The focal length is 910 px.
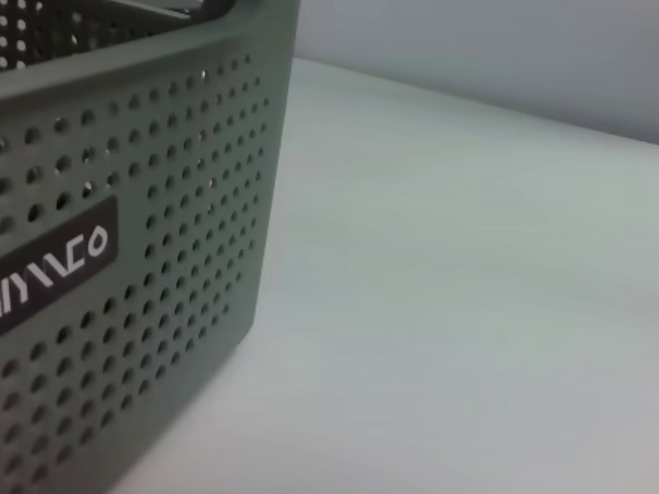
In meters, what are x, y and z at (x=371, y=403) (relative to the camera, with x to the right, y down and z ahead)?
(0.018, 0.066, 0.384)

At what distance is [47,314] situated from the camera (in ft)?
0.81

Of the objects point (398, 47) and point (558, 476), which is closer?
point (558, 476)

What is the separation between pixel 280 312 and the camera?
0.44m

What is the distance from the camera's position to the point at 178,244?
0.31 metres

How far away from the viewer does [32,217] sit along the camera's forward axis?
0.759 ft

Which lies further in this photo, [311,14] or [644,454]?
[311,14]

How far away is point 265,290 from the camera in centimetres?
46.1

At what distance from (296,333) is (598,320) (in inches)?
6.47

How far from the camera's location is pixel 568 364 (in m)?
0.43

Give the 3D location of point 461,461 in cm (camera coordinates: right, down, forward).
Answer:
(5.1, 8.4, 35.7)

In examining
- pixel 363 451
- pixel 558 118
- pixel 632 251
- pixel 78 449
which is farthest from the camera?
pixel 558 118

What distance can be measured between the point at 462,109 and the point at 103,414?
0.59m

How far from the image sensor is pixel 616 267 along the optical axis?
0.54 meters

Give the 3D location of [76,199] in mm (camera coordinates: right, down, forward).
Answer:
(-67, -13, 245)

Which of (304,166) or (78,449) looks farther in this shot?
(304,166)

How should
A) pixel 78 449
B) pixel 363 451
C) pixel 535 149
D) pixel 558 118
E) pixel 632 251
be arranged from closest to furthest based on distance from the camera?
pixel 78 449
pixel 363 451
pixel 632 251
pixel 535 149
pixel 558 118

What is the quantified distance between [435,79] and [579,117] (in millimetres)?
142

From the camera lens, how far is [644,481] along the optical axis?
359 mm

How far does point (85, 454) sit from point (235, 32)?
0.458 ft

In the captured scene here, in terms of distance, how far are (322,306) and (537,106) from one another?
481 mm

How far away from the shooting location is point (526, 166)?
27.27 inches

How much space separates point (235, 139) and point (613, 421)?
206 mm
